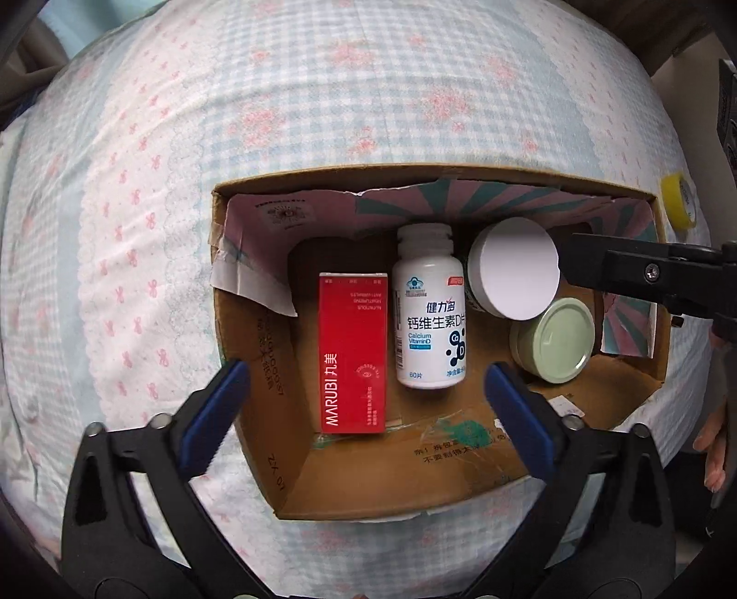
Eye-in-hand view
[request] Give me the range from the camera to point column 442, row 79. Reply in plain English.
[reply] 216 millimeters from the camera.
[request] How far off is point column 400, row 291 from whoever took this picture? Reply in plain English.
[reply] It's 175 millimeters away.
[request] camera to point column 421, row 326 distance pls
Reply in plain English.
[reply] The depth is 166 millimeters.
